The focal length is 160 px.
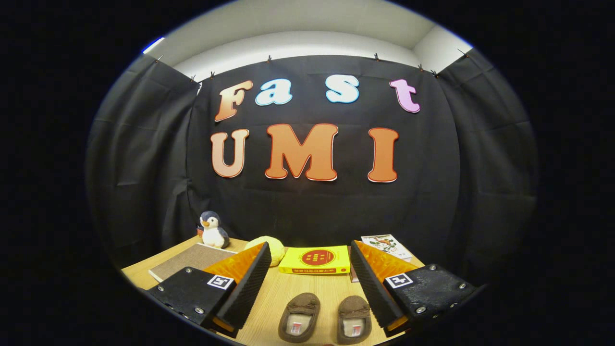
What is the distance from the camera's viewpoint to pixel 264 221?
31.91 inches

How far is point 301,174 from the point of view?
759 millimetres

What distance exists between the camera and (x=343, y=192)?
74.8 centimetres

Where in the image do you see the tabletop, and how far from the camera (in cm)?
[313,288], 38.9 cm

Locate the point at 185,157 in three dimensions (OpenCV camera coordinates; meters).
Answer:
(-0.905, -0.177, 0.855)

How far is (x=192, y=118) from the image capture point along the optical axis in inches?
34.57

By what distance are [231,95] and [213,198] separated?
0.81 m

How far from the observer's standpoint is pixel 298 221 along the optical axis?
0.78 m

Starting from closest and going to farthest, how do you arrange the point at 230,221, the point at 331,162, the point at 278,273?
the point at 278,273, the point at 331,162, the point at 230,221

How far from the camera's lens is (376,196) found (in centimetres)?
73.5

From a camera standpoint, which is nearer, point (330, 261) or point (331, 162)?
point (330, 261)

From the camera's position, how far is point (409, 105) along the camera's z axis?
26.53 inches

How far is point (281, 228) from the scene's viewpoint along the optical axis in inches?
31.36

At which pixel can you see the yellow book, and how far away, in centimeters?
[315,260], 49.1 centimeters

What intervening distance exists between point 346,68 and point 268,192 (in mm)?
950

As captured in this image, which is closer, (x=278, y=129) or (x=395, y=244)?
(x=395, y=244)

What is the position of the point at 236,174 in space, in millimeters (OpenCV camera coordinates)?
(-421, -33, 813)

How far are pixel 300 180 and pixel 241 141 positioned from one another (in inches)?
16.41

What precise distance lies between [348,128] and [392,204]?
0.49 metres
